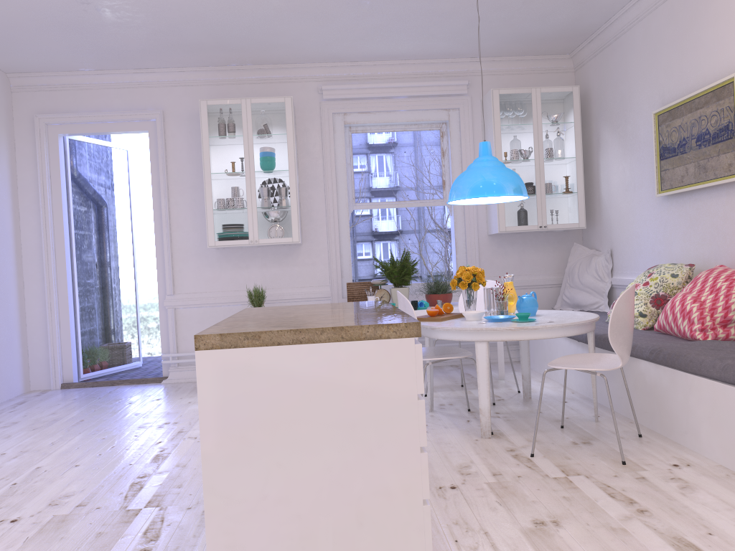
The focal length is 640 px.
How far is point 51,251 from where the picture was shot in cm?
592

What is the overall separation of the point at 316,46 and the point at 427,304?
2.44 meters

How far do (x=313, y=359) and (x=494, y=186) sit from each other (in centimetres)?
265

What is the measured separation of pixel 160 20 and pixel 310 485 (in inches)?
162

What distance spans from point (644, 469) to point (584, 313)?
4.16 ft

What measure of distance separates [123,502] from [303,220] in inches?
141

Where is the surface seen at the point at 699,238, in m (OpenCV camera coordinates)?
(2.24, -0.25, 4.30)

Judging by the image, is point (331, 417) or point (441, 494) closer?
point (331, 417)

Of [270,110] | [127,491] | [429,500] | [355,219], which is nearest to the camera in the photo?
[429,500]

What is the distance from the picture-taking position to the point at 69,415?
189 inches

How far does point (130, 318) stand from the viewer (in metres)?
6.89

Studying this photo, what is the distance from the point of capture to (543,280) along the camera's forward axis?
20.4 feet

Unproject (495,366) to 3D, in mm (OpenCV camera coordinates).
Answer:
(1187, 848, 5896)

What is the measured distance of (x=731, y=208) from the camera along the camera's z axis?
3.94m

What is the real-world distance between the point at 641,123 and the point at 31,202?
5.37 meters

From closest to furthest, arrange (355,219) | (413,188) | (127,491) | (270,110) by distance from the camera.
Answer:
(127,491), (270,110), (413,188), (355,219)

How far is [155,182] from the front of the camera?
603 cm

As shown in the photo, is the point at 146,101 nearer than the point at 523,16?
No

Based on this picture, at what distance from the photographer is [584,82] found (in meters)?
6.01

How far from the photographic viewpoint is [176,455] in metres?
3.57

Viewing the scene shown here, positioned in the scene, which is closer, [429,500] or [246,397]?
[246,397]

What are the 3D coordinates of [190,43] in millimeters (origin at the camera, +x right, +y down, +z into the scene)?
(-1475, -1935, 5305)

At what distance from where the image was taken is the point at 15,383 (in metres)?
5.67
